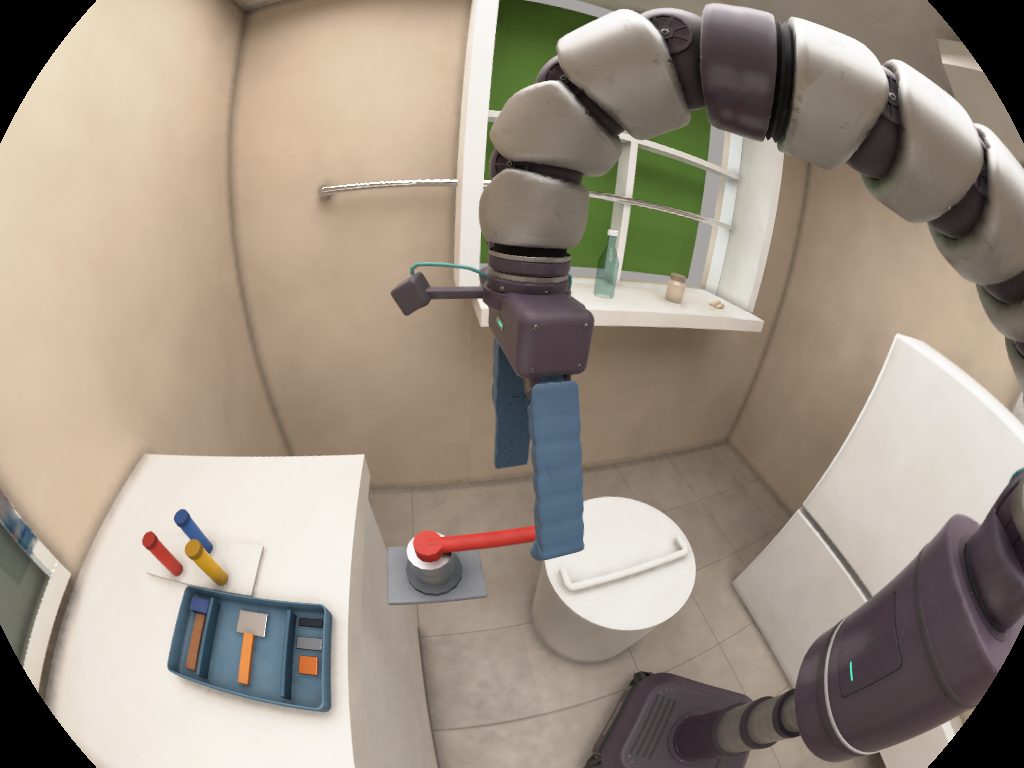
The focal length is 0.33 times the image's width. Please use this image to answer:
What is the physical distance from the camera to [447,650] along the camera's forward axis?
957 mm

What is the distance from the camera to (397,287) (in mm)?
240

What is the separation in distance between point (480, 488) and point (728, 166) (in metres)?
1.979

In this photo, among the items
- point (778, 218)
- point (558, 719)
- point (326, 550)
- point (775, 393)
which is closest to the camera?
point (326, 550)

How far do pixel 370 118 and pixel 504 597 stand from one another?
179.6cm

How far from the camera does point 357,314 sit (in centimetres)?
114.2

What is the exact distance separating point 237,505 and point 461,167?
3.087ft

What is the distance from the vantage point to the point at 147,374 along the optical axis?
1.599ft

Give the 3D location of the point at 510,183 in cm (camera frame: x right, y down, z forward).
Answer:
(-0.1, -12.6, 19.0)

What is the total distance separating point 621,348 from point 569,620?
112.4cm

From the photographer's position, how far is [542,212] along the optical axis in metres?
0.196

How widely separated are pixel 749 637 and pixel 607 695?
2.269ft

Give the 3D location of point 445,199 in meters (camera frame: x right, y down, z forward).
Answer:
(-0.221, -0.614, 1.007)

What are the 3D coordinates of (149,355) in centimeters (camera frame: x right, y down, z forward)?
(-89.3, -7.0, 49.5)

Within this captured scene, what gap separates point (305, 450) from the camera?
139.0 cm

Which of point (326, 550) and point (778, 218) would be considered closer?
point (326, 550)

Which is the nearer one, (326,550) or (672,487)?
(326,550)

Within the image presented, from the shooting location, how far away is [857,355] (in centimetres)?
108.2

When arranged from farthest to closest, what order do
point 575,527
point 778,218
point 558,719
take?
point 778,218 > point 558,719 > point 575,527

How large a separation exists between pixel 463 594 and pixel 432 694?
92.1 centimetres

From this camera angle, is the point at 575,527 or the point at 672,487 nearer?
the point at 575,527

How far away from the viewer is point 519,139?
0.169m

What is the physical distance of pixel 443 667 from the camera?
89.6 centimetres
